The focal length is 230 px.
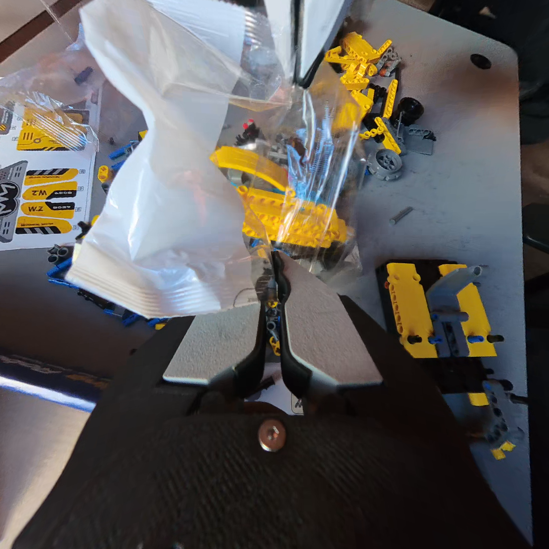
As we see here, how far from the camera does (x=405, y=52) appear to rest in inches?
13.24

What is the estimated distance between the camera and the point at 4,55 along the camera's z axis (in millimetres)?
239

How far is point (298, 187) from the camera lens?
11.9 centimetres

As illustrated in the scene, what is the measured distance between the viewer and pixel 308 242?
14.4cm

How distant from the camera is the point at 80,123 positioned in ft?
0.738

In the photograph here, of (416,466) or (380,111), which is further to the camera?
(380,111)

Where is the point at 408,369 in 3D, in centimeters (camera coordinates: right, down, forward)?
(3.9, 2.8, 6.7)

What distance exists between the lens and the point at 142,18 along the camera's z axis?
2.55 inches

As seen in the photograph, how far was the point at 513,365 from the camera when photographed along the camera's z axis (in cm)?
20.6

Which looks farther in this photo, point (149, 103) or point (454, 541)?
point (149, 103)

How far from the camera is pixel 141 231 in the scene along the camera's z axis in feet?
0.201

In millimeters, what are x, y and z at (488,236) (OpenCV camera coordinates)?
(233, -42, 250)

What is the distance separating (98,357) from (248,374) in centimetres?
15.4

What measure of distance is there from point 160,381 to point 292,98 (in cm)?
12.7

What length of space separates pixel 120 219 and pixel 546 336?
360 millimetres

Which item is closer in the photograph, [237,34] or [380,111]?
[237,34]

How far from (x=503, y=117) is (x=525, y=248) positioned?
1187mm

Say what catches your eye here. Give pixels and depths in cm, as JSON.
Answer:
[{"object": "plastic bag", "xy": [166, 178], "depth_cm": 6.1}, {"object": "sticker sheet", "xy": [44, 190], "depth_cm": 19.9}, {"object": "grey table", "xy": [445, 193], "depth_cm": 26.1}]
